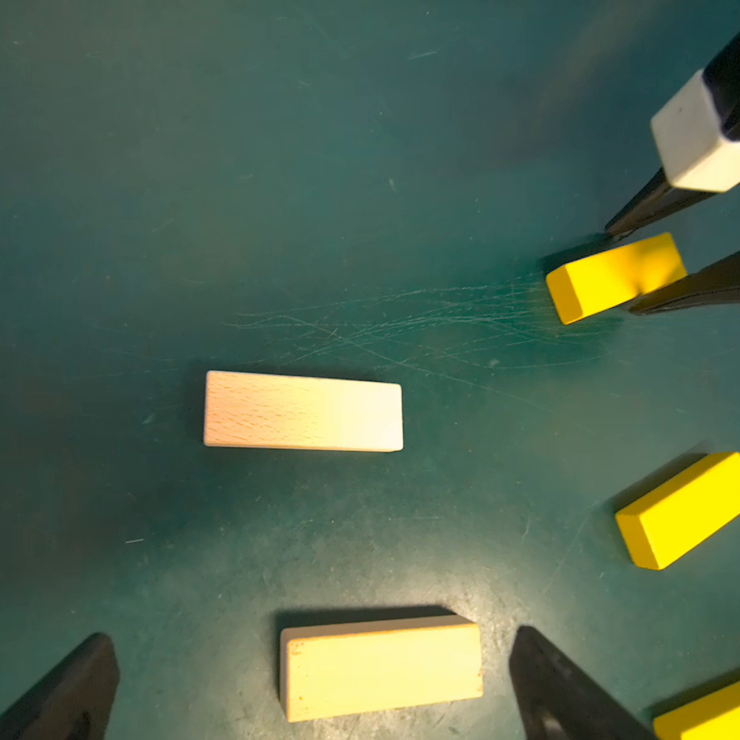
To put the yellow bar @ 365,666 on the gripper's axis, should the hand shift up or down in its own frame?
down
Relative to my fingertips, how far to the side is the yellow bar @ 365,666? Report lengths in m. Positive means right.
+0.020
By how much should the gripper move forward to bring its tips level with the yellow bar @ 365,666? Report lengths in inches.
1.5
